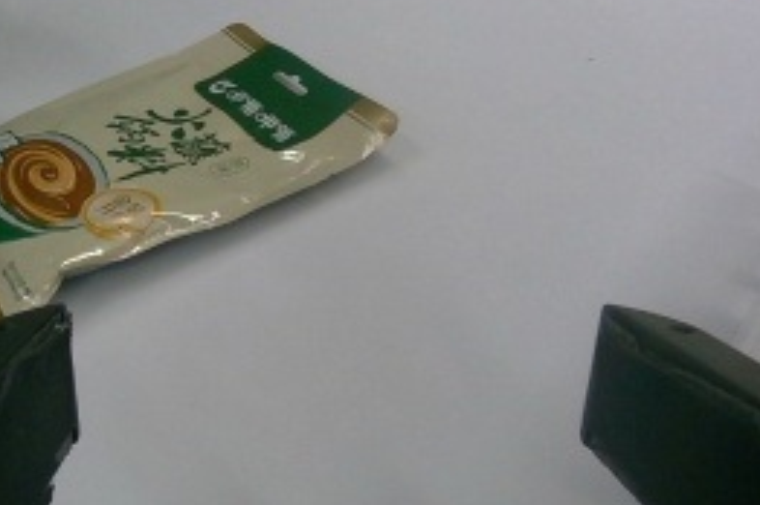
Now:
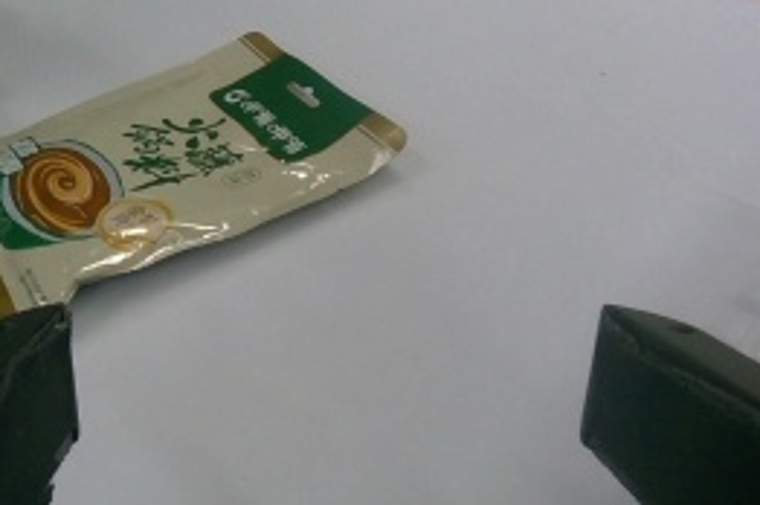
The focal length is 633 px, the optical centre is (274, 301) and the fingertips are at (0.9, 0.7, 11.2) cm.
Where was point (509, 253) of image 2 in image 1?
[504, 237]
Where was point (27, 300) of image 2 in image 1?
[10, 294]
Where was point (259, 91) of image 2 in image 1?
[244, 81]
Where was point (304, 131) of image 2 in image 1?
[293, 119]
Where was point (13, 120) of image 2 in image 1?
out of view
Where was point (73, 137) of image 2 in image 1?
[55, 129]
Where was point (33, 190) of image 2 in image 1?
[13, 182]
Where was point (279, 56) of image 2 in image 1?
[265, 46]
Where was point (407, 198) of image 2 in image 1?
[399, 183]
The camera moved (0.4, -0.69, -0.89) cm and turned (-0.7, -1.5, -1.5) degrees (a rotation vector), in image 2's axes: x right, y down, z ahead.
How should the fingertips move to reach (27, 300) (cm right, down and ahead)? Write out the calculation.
Same point in image 1: (10, 294)
Lens distortion: small
With the camera's turn undone = (10, 294) rotated by (0.7, 1.5, 1.5) degrees = (30, 280)
Shift in y = 280 − 300 = -20 px
Pixels from centre = 280 − 301 = -21 px
Depth = (focal length × move down − pixels from centre × move ahead) ÷ shift = (633 × (-0.69) − (-21) × (-0.89)) ÷ (-20) = (-436.77 − 18.69) ÷ (-20) = -455.46 ÷ (-20) = 22.8 cm
Right of the camera = (x − centre x) × depth ÷ focal length = (27 − 274) × 22.8 ÷ 633 = -8.9 cm
Down from the camera = (y − centre y) × depth ÷ focal length = (300 − 301) × 22.8 ÷ 633 = 0.0 cm
Offset = (right, down, depth) − fingertips = (-8.9, 0.0, 22.8) − (0.9, 0.7, 11.2) = (-9.8, -0.7, 11.6) cm
Would the fingertips close on that exact spot? no
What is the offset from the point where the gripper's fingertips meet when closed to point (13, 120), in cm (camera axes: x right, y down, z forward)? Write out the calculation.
Same point in image 1: out of view, so can't triangulate
Depth ≈ 31.0 cm
Right of the camera = (x − centre x) × depth ÷ focal length = (13 − 274) × 31.0 ÷ 633 = -12.8 cm
Down from the camera = (y − centre y) × depth ÷ focal length = (120 − 301) × 31.0 ÷ 633 = -8.9 cm
Offset = (right, down, depth) − fingertips = (-12.8, -8.9, 31.0) − (0.9, 0.7, 11.2) = (-13.7, -9.6, 19.8) cm
Would the fingertips close on that exact spot? no
